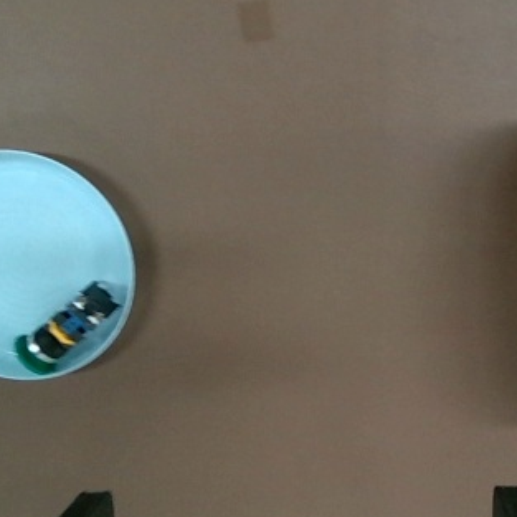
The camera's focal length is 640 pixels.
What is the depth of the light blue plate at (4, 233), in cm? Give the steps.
True size ≈ 18.5 cm
Edge pixels: (14, 151), (14, 379)
Size in pixels = 379 - 151 = 228 px
Depth = focal length × true size / size in pixels = 640 × 18.5 / 228 = 51.9 cm
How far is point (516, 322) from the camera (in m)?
0.53
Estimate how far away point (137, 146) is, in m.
0.50
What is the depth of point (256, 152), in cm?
50.4
